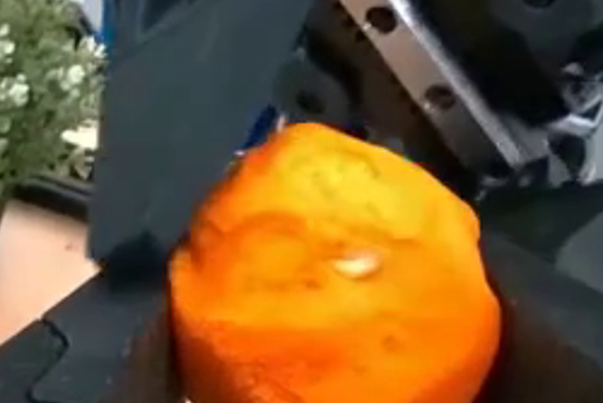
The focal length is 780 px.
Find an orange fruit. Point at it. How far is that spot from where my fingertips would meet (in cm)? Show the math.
Where the fingertips would meet: pixel (307, 250), depth ~ 10.9 cm
Orange fruit: pixel (338, 319), depth ~ 7.9 cm
Forward = object depth - fingertip depth = 7.9 - 10.9 = -3.0 cm
Right of the fingertips ~ 0.0 cm
Down from the fingertips ~ 0.2 cm
Straight-line distance = sqrt(forward**2 + right**2 + down**2) = sqrt((-3.0)**2 + 0.0**2 + 0.2**2) = 3.0 cm
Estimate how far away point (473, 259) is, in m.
0.09
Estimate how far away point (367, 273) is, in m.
0.08
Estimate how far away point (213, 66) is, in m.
0.09
